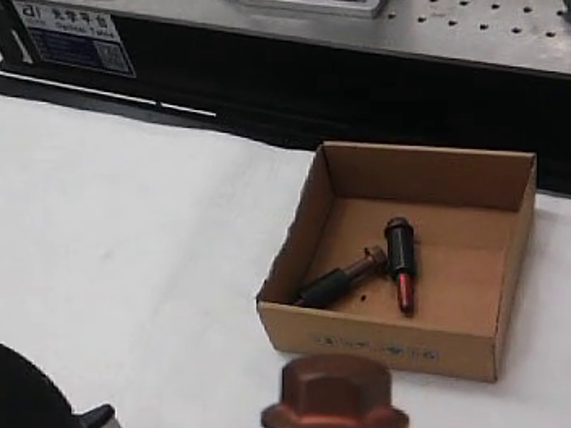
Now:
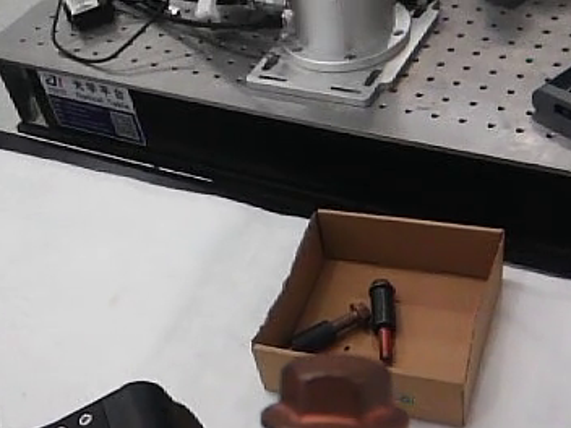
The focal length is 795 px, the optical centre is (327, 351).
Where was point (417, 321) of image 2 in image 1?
[440, 264]
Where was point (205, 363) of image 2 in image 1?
[208, 322]
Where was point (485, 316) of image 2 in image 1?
[516, 256]
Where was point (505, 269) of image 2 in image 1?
[538, 199]
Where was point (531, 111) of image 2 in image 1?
[562, 10]
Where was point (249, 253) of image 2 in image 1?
[251, 195]
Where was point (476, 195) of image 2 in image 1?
[502, 113]
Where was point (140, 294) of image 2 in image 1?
[135, 247]
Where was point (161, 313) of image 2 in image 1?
[158, 267]
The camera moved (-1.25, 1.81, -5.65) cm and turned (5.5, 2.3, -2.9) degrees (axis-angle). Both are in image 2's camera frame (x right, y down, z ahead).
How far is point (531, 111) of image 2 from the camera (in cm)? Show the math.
Match in image 1: (562, 10)
Lens distortion: small
With the camera's turn undone = (562, 10) rotated by (-5.5, -2.3, 2.9) degrees = (535, 111)
Disparity in x = 535 - 531 = 4 px, too small to triangulate
Depth by eye ≈ 63.4 cm
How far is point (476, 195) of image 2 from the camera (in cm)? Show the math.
Match in image 1: (502, 113)
Lens distortion: small
With the camera's turn undone = (502, 113) rotated by (-5.5, -2.3, 2.9) degrees = (475, 204)
Disparity in y = 204 - 195 = 9 px, too small to triangulate
Depth by eye ≈ 64.1 cm
